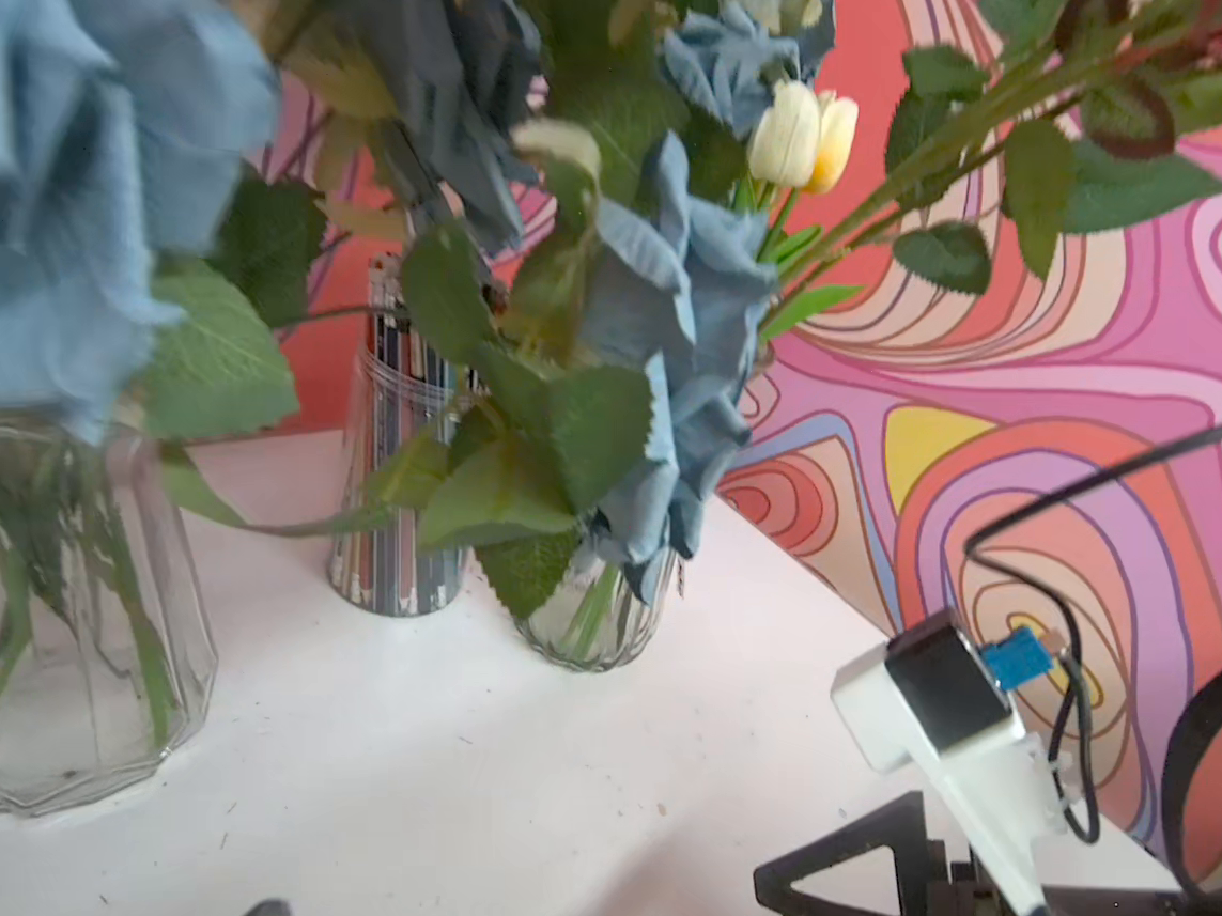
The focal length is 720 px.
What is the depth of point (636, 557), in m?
0.134
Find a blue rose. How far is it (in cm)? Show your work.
Position in the image: (680, 289)
Endpoints: (592, 351), (748, 375)
Size in the image = √((748 − 592)² + (375 − 351)²) = 158 px
True size ≈ 2.9 cm
Depth = focal length × true size / size in the image = 720 × 2.9 / 158 = 13.2 cm
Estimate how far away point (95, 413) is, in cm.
10.7
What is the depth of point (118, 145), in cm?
8.7
